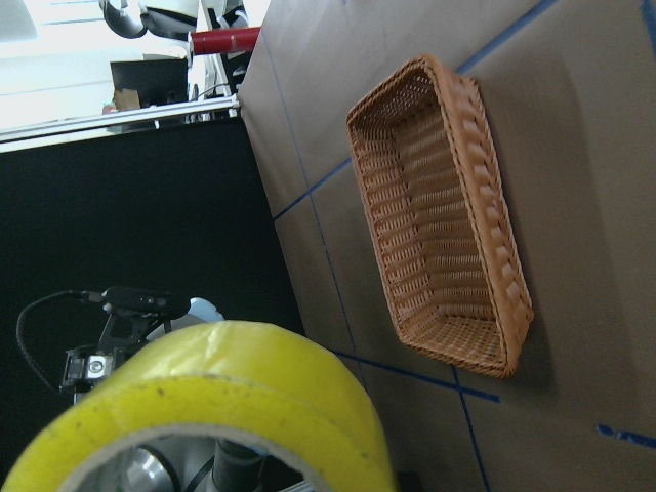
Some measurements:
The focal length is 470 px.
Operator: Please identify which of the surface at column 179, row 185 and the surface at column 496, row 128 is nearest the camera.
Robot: the surface at column 496, row 128
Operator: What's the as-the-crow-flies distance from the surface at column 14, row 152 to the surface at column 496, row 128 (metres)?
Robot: 1.199 meters
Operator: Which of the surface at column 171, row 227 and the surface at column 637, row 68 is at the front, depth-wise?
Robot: the surface at column 637, row 68
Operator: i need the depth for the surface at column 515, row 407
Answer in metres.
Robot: 0.603 meters
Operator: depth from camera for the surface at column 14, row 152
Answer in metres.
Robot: 1.195 meters
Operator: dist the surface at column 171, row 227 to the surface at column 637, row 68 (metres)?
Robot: 1.168 meters
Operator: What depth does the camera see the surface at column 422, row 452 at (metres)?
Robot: 0.860 meters
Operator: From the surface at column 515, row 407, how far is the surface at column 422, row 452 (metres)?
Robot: 0.316 meters
